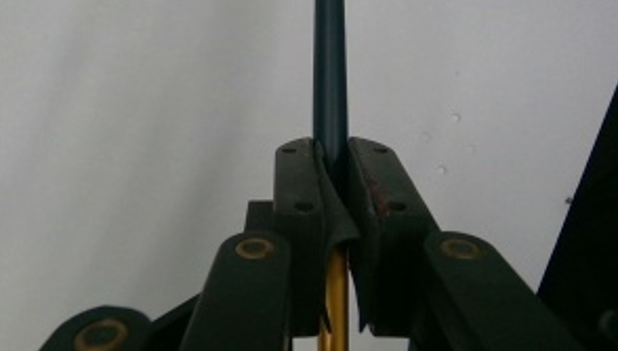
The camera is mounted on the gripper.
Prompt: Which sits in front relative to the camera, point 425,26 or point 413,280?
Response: point 413,280

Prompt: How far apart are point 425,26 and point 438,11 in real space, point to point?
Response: ~8 mm

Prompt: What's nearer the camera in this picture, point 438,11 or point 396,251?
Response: point 396,251

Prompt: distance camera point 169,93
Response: ~185 mm

